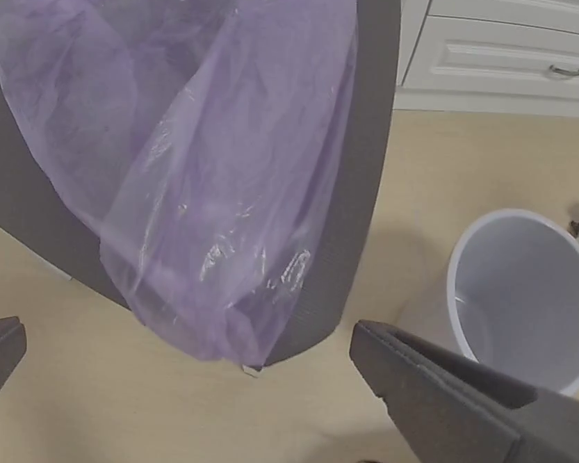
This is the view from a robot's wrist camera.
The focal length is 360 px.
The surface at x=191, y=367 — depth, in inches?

about 22.0 in

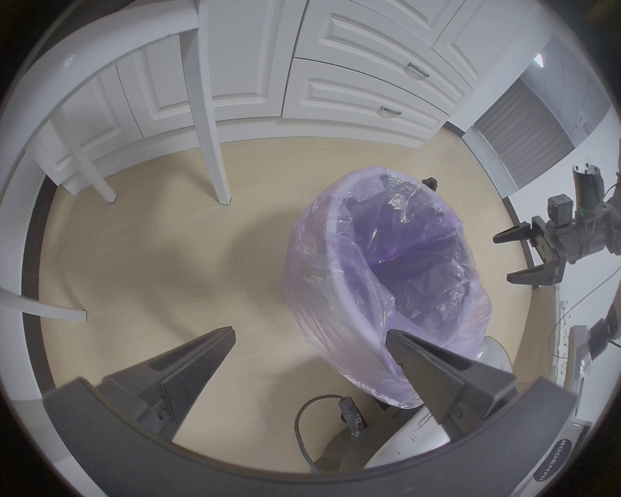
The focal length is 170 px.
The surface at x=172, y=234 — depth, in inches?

about 12.6 in

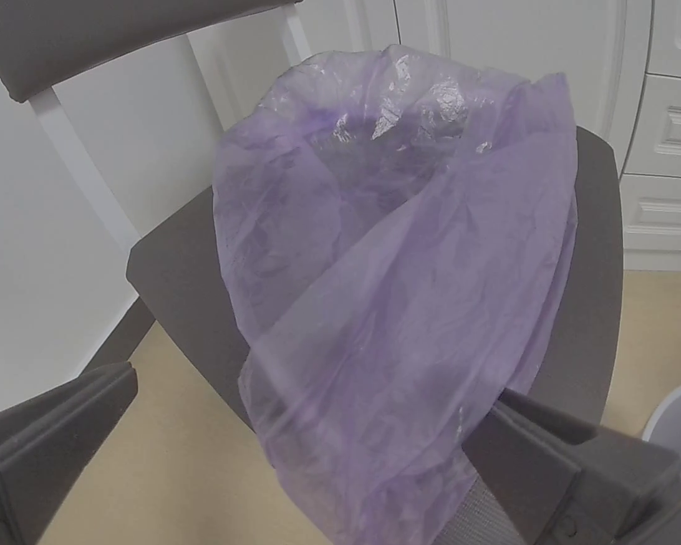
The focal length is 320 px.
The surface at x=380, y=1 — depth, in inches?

about 14.8 in

